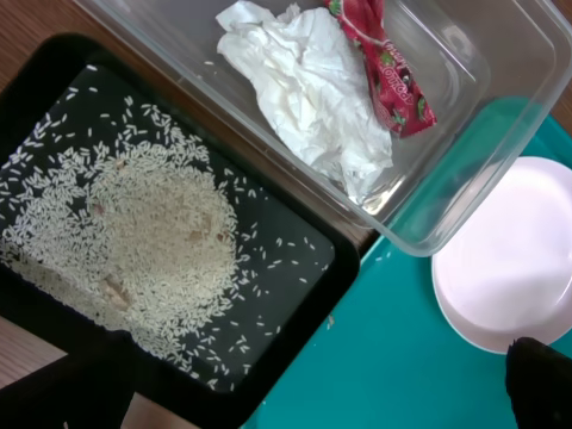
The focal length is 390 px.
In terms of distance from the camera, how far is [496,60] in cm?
30.6

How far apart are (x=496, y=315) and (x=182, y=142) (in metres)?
0.33

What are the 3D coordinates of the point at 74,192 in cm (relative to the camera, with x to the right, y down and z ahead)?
(-16.1, -1.7, 31.2)

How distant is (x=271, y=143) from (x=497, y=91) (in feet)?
0.67

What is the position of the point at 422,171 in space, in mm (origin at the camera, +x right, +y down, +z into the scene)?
(121, -38, 332)

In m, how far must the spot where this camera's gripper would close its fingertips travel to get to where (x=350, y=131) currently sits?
0.23

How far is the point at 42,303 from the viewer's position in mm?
317

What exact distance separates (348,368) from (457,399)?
0.12m

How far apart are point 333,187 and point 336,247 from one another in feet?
0.20

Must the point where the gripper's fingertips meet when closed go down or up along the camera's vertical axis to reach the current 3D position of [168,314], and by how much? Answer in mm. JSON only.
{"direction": "down", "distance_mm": 48}

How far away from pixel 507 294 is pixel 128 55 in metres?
0.40

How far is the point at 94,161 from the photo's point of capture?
311 mm

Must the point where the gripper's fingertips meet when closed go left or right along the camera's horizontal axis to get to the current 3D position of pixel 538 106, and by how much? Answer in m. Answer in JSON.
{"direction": "right", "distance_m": 0.159}

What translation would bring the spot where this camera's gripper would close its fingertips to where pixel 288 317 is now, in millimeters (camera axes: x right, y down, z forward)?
(-5, 57, 249)

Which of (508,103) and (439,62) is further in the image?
(439,62)

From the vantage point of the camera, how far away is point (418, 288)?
0.35m

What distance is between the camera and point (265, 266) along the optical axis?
335 millimetres

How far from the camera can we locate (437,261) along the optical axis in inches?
13.51

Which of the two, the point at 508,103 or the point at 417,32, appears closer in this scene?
the point at 508,103

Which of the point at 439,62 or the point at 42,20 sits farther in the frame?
the point at 439,62

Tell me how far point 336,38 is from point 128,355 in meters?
0.26

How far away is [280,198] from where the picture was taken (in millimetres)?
330

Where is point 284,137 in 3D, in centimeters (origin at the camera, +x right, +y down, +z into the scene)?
(-0.1, -6.0, 30.3)

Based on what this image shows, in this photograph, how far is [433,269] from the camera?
334 mm

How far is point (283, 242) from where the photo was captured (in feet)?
1.10
